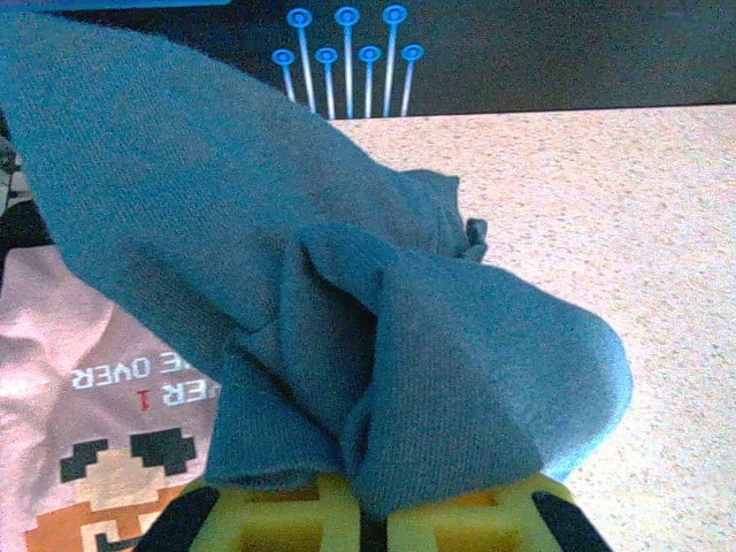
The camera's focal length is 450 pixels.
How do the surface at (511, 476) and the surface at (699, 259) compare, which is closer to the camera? The surface at (511, 476).
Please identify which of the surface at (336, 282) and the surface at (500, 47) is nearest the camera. The surface at (336, 282).
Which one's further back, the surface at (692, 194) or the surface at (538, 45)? The surface at (692, 194).
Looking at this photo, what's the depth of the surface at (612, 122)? 46.6 centimeters.
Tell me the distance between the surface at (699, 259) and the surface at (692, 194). 6.8 centimeters.
